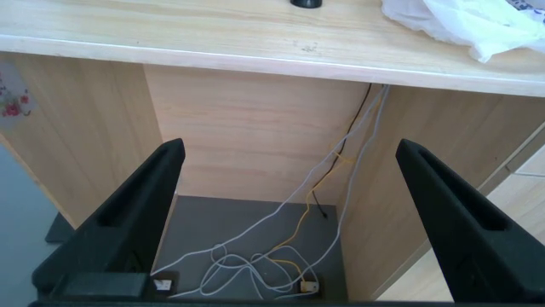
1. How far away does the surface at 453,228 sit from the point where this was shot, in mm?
94
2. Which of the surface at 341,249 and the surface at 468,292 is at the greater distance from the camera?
surface at 341,249
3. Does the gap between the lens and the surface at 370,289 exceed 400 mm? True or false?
true
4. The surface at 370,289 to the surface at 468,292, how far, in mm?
917
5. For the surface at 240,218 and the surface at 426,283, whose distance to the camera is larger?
surface at 240,218
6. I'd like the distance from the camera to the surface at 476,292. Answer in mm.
84
